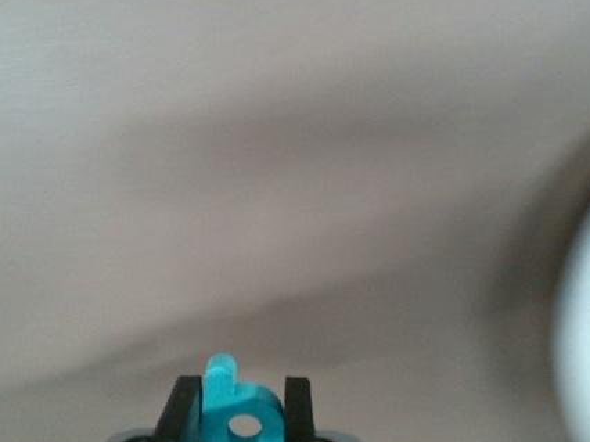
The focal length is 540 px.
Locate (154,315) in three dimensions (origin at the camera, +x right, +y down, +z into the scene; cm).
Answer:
(-5.4, 3.6, 20.5)

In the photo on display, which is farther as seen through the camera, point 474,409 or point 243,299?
point 474,409

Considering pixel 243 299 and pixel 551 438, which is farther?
pixel 551 438

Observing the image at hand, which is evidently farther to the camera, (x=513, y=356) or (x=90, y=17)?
(x=513, y=356)

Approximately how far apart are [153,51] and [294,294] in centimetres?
10.4

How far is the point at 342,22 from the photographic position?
0.189m

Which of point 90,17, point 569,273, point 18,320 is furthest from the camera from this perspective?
point 569,273

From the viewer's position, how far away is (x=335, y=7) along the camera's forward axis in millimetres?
188

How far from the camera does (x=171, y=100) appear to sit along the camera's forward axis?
0.188m

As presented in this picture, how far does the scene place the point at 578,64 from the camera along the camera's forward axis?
204mm

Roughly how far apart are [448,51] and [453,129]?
0.029 m

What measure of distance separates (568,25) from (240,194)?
138 millimetres

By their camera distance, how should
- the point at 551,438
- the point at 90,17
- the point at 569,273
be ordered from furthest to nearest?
the point at 551,438
the point at 569,273
the point at 90,17

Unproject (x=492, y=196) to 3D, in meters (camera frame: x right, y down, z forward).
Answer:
(0.077, -0.010, 0.212)

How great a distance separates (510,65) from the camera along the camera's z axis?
0.660 ft

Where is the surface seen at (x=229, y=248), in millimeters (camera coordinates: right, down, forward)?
(-25, 10, 203)

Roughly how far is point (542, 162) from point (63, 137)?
0.180 metres

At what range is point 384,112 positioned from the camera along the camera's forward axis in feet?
0.653

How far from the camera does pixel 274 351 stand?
0.708 ft

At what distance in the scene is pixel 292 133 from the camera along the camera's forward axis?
196mm

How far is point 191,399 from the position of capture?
0.144 meters

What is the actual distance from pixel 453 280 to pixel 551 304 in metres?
0.046

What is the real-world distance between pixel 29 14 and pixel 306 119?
0.100 metres
